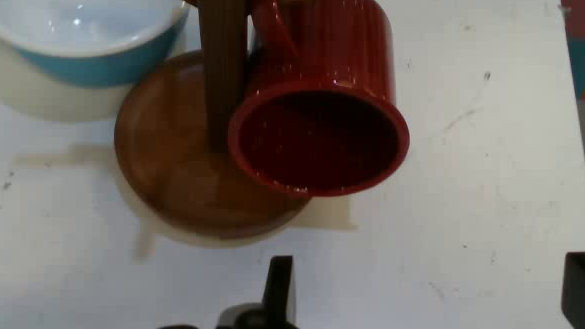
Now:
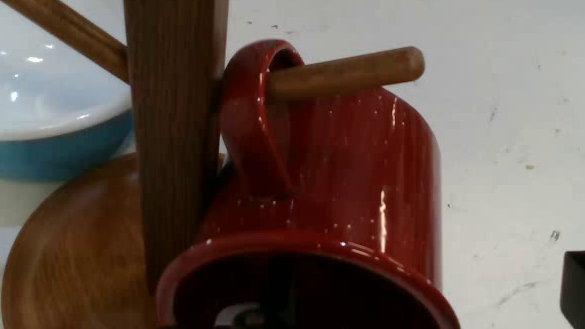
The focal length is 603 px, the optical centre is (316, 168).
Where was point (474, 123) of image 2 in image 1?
[423, 0]
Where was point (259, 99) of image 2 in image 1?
[274, 3]
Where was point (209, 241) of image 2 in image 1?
[258, 92]
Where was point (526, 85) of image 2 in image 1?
out of view
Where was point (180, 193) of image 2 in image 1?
[230, 70]
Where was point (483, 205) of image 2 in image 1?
[433, 61]
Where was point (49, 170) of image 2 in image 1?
[122, 76]
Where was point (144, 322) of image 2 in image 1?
[211, 166]
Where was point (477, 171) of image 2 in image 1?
[428, 37]
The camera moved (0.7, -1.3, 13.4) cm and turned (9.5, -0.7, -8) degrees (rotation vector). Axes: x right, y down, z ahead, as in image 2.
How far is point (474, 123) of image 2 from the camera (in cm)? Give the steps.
Match in image 1: (423, 0)
Lens distortion: small
With the camera's turn undone = (423, 0) rotated by (-9.5, 0.7, 8) degrees = (442, 120)
Parallax in x = 442 − 474 = -32 px
Pixels from centre = 442 − 316 = 126 px
Depth = (focal length × move right − pixels from centre × move ahead) ÷ parallax = (603 × 0.7 − 126 × 13.4) ÷ (-32) = (422.1 − 1688.4) ÷ (-32) = -1266.3 ÷ (-32) = 39.6 cm
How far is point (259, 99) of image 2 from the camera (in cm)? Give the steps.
Match in image 1: (274, 3)
Lens distortion: small
With the camera's turn undone = (274, 3) rotated by (-9.5, 0.7, 8) degrees = (298, 103)
Parallax in x = 298 − 259 = 39 px
Pixels from centre = 298 − 316 = -18 px
Depth = (focal length × move right − pixels from centre × move ahead) ÷ parallax = (603 × 0.7 − (-18) × 13.4) ÷ 39 = (422.1 − (-241.2)) ÷ 39 = 663.3 ÷ 39 = 17.0 cm
